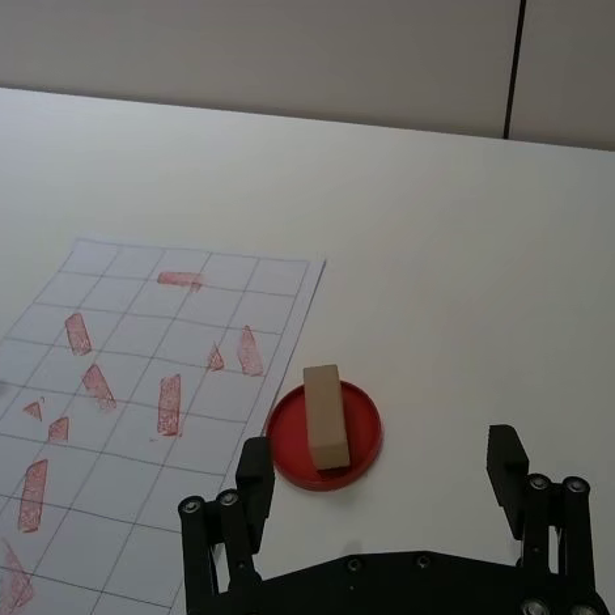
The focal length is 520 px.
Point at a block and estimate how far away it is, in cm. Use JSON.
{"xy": [322, 386], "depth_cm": 26.5}
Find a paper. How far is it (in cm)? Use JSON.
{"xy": [113, 406], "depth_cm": 31.5}
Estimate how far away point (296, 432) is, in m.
0.290
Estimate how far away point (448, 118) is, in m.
0.446
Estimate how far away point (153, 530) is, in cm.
26.7
